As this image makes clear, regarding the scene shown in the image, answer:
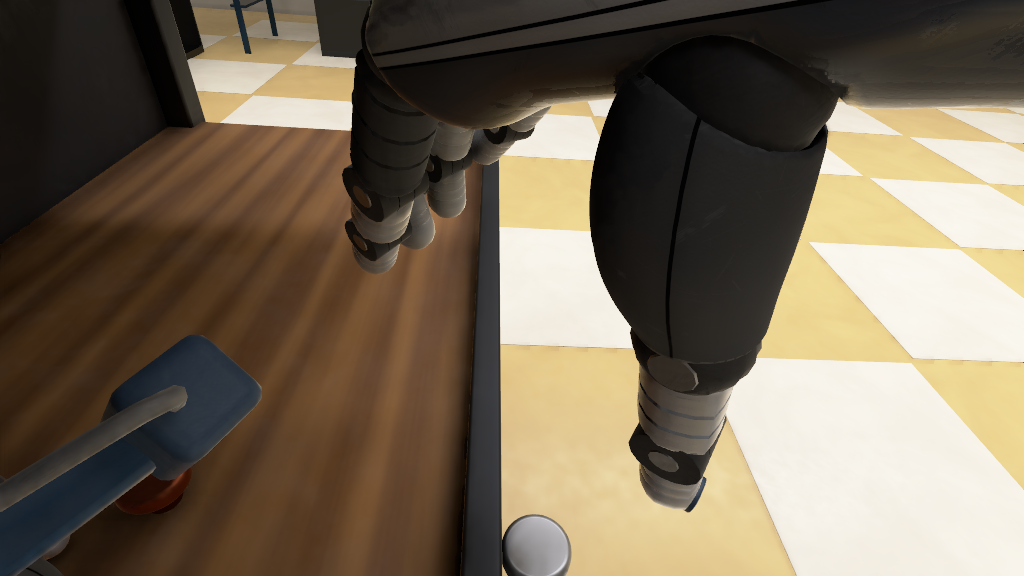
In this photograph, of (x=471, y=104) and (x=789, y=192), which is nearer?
(x=789, y=192)

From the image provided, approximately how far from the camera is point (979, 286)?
2.227 metres

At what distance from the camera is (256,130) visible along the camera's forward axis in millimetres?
783

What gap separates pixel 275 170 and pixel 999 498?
6.403 ft

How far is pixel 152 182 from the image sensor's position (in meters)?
0.631

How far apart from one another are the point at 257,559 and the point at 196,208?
0.448 metres

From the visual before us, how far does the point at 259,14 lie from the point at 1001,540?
6.925 metres

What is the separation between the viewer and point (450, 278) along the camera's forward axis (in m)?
0.518

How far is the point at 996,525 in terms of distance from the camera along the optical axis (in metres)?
1.322

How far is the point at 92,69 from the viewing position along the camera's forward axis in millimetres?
619

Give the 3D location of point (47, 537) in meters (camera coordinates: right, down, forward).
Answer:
(-0.080, 0.043, 0.086)

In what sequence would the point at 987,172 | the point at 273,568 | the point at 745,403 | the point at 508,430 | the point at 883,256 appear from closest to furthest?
1. the point at 273,568
2. the point at 508,430
3. the point at 745,403
4. the point at 883,256
5. the point at 987,172

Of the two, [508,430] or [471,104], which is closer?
[471,104]

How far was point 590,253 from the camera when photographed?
2.215m

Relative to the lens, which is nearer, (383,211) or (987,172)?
(383,211)

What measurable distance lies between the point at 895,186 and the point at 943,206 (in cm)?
26.9

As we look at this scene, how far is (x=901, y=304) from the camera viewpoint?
2.078 m

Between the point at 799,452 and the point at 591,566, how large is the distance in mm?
731

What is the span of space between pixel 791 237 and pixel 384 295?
43.5 centimetres

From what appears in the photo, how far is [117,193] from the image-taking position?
604 mm

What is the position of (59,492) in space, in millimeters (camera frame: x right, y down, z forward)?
(-78, 35, 87)

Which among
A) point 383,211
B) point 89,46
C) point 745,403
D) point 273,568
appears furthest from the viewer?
point 745,403

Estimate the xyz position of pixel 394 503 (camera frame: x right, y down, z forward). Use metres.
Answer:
(-0.076, 0.139, 0.325)
